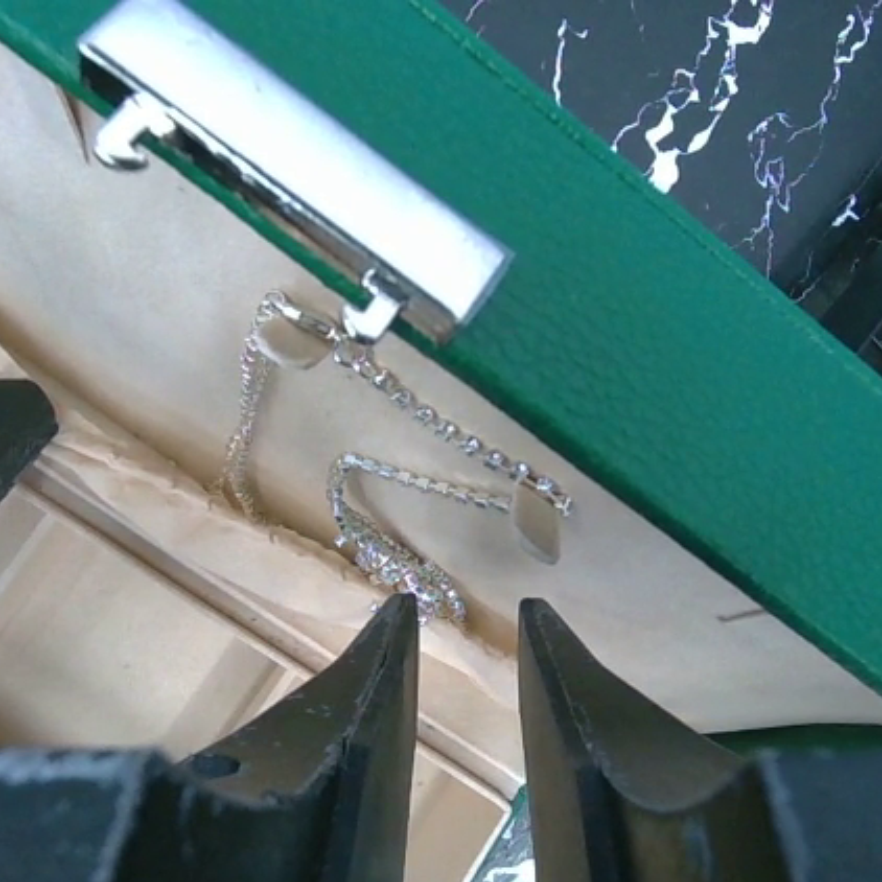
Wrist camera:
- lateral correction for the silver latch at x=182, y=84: left
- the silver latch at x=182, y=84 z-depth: 5.7 centimeters
